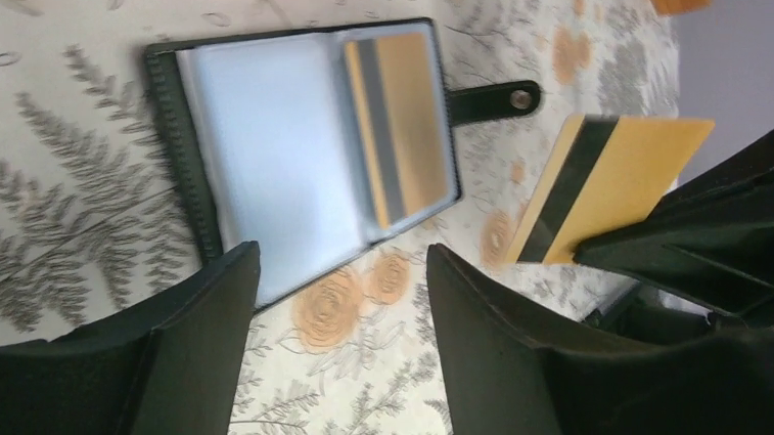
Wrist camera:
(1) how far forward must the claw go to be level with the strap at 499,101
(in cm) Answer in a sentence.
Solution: Along where the gripper points, the separation between its tips and the strap at 499,101 is 11.9 centimetres.
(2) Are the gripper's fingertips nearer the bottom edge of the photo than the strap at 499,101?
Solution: Yes.
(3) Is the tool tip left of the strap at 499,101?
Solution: yes
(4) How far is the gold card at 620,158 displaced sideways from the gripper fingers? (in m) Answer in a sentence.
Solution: The left-right offset of the gold card at 620,158 with respect to the end effector is 0.104 metres to the right.
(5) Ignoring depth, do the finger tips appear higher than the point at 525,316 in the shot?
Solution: Yes.
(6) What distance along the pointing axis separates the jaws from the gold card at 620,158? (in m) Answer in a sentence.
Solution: The approach-axis offset between the TCP and the gold card at 620,158 is 0.035 metres.
